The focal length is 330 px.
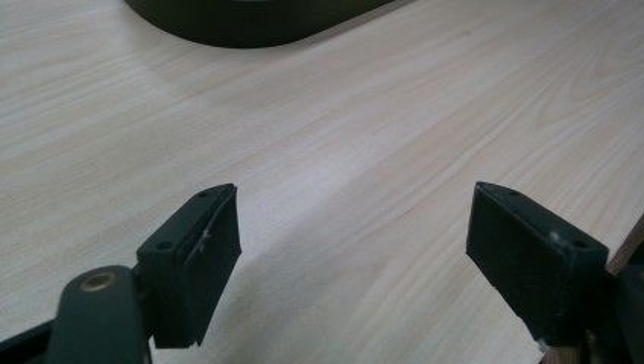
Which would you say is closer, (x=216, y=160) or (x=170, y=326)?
(x=170, y=326)

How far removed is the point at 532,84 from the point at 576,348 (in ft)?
0.64

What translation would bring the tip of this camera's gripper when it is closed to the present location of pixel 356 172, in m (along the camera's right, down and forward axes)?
(0.007, -0.011, 0.048)

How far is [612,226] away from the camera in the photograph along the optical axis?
170mm

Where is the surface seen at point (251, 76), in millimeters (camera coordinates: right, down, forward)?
(-37, -57, 178)

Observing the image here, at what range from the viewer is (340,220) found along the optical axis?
0.485 ft

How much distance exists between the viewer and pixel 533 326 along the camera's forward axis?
73mm

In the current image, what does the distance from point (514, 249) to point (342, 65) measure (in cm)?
14.7

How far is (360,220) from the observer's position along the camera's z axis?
14.9 cm

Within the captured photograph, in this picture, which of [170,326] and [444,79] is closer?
[170,326]

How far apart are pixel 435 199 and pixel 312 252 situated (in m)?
0.07

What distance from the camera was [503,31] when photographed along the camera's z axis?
9.35 inches

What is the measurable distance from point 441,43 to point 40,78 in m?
0.23

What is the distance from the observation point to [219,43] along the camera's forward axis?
18.2 cm

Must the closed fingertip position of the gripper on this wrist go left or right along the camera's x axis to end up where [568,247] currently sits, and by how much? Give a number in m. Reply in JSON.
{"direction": "right", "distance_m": 0.038}

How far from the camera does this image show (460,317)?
0.14 meters

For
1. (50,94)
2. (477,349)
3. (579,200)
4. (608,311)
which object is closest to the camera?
(608,311)

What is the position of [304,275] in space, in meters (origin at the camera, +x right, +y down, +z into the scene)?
(-0.006, 0.038, 0.134)

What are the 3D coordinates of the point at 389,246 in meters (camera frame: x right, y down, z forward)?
(0.031, 0.029, 0.145)

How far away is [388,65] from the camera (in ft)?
0.66

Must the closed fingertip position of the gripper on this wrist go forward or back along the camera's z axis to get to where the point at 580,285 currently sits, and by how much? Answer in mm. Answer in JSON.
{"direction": "back", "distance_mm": 48}

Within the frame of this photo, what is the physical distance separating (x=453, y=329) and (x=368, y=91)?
12.7 centimetres

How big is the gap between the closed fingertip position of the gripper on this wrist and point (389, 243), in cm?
4.5

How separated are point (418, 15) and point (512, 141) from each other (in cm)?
11.0

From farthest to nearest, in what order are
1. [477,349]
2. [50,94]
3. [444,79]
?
[444,79] > [50,94] > [477,349]

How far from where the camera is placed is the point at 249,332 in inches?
4.77

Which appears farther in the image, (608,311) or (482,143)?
(482,143)
